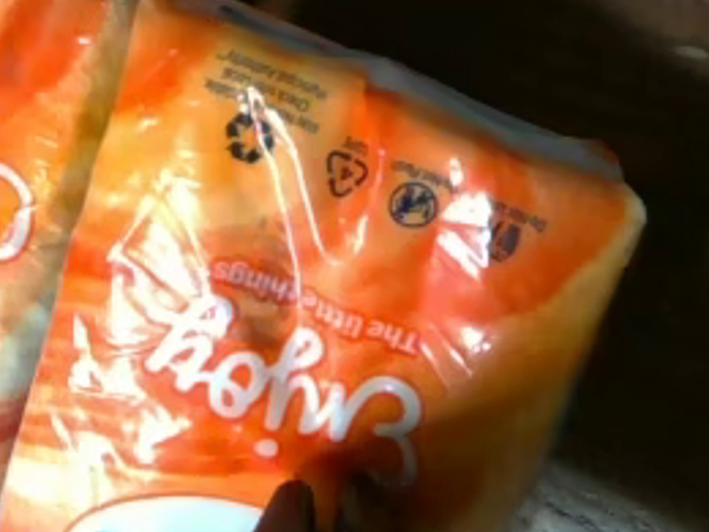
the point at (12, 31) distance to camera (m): 0.10
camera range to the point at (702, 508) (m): 0.10
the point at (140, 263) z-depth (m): 0.09
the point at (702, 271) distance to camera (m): 0.10
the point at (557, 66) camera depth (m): 0.10
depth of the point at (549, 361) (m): 0.08
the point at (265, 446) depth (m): 0.09
